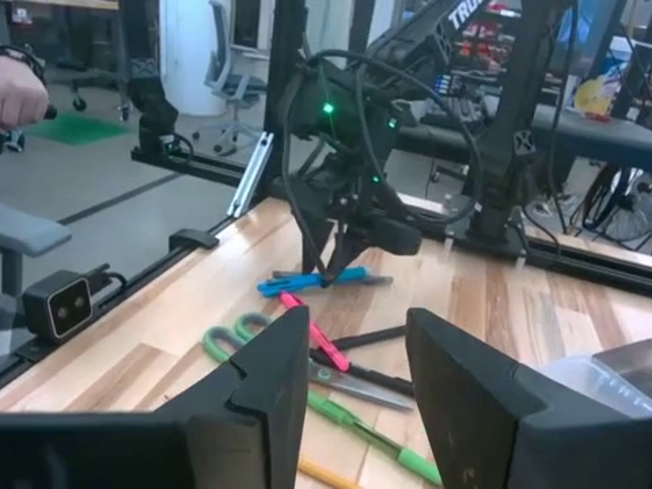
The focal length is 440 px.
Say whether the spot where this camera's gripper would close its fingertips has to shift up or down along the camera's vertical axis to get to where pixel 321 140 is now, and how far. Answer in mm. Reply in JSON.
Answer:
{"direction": "up", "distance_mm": 131}

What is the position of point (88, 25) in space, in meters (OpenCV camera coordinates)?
(-2.490, -2.301, 4.559)

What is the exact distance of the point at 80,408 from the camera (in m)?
0.325

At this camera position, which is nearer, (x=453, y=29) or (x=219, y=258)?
(x=453, y=29)

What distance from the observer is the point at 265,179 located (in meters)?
0.739

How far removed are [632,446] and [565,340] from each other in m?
0.533

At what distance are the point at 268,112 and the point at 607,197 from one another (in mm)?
1254

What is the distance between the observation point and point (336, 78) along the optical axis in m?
0.418

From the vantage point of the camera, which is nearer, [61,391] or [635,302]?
[61,391]

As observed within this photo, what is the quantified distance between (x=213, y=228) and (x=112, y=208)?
2405 mm

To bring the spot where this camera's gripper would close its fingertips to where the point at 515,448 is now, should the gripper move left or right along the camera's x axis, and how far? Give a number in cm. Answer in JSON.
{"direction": "right", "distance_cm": 1.7}

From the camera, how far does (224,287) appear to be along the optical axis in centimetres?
49.4

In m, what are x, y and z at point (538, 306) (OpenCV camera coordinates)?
(0.270, 0.079, 0.565)

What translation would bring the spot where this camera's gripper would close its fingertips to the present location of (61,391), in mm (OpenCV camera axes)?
(-213, 95, 225)

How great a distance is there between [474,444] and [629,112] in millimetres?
1670

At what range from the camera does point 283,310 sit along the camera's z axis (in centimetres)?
47.4

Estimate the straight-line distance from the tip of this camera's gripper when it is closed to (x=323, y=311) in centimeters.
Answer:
37.8

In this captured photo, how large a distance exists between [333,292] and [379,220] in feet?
0.376

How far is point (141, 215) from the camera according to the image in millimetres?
2667

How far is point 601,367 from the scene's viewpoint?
406 millimetres

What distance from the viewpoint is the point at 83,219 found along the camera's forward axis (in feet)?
8.306

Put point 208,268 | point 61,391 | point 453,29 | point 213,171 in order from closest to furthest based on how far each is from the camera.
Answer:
point 61,391 < point 453,29 < point 208,268 < point 213,171

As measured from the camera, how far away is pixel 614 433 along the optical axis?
0.042 metres

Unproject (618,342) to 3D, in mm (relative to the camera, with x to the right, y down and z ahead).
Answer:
(341, 115, 517)

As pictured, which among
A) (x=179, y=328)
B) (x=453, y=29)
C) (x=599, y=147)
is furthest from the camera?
(x=599, y=147)

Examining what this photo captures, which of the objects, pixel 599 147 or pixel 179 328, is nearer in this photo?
pixel 179 328

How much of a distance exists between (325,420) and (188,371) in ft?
0.407
